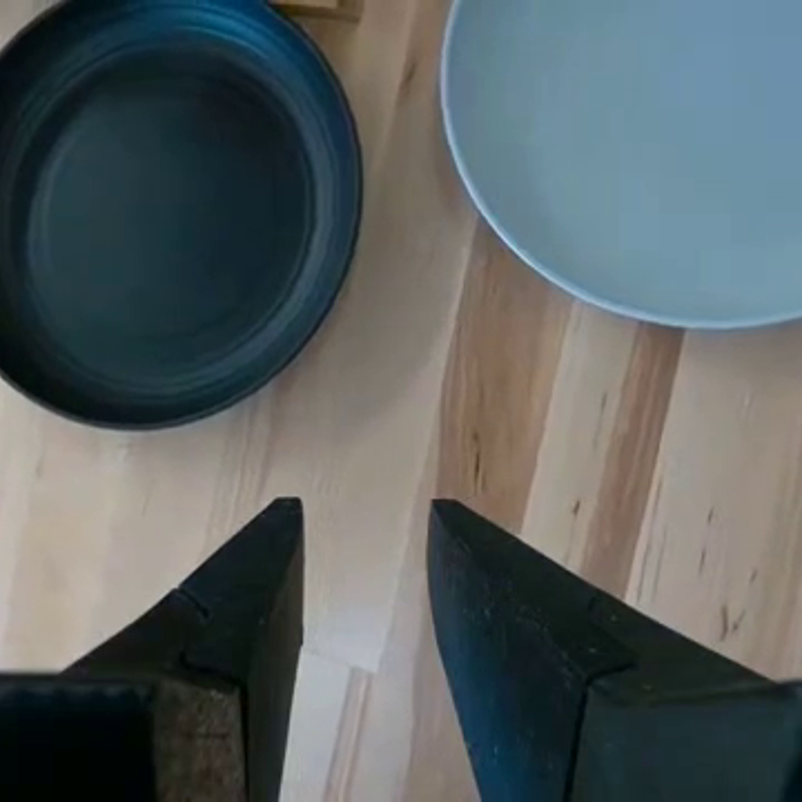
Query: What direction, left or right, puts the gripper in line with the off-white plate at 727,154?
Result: Confirmed: right.
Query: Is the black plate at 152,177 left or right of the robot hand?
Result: I'd say left.
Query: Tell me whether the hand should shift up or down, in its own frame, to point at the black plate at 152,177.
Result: It's up.
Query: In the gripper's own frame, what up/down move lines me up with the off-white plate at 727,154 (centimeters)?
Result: Move the gripper 5.3 centimetres up.
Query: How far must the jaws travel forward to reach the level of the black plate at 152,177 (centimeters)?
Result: 24.8 centimetres ahead.
